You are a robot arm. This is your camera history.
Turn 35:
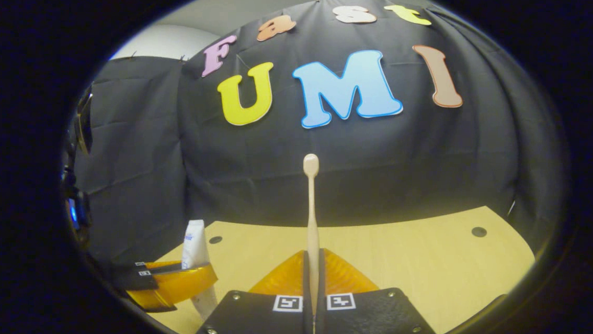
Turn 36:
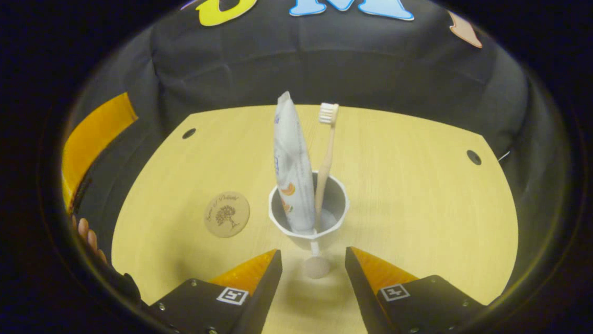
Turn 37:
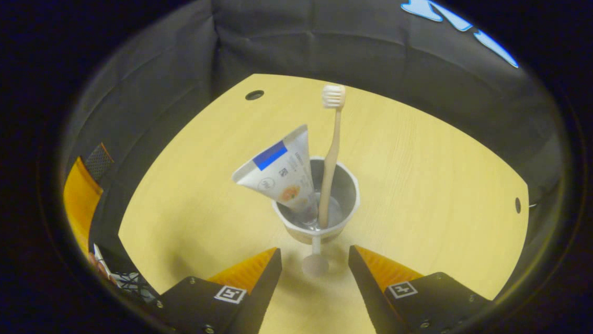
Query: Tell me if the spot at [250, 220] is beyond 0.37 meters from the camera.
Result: no
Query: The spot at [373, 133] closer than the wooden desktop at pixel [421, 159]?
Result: no
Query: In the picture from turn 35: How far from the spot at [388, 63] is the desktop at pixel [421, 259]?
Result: Roughly 0.669 meters in a straight line.
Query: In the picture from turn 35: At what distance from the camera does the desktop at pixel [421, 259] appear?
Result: 0.241 meters.
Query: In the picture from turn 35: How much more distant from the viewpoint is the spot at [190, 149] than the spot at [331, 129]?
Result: Just about 0.295 meters.
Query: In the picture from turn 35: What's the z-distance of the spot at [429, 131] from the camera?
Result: Its depth is about 0.407 meters.
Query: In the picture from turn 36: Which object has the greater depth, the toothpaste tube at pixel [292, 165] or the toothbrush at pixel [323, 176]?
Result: The toothbrush is deeper.
